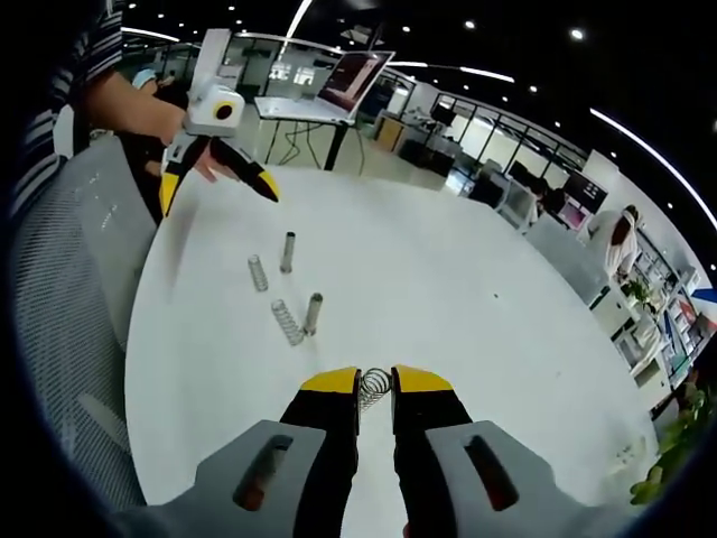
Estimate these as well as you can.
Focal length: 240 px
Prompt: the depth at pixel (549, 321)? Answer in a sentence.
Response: Its depth is about 0.440 m.

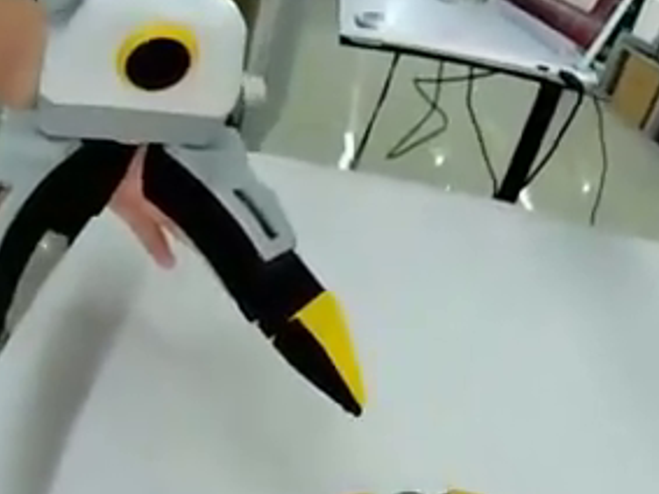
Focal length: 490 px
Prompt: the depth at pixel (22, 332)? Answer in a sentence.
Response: Its depth is about 0.259 m.

